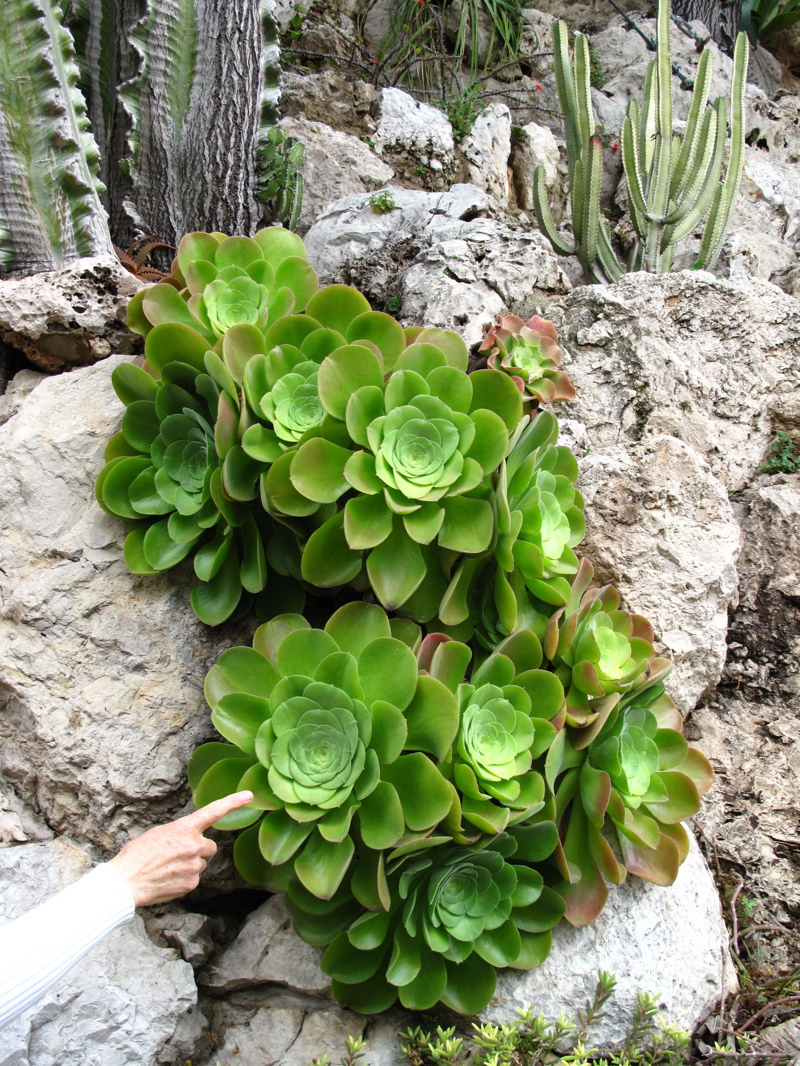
1. When you look at this photo, can you tell me which of the two, the small green plant at (282, 176) or the spot at (323, 444), is positioned farther away from the camera that took it? Format: JSON
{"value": "small green plant at (282, 176)"}
2. When you look at this photo, can you tell me which of the two, the spot at (779, 543) or the spot at (441, 404), is positioned farther away from the camera that took it? Format: JSON
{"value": "spot at (779, 543)"}
3. What depth would a depth sensor at the camera report for the spot at (697, 911) in cm? Format: JSON
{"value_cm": 88}
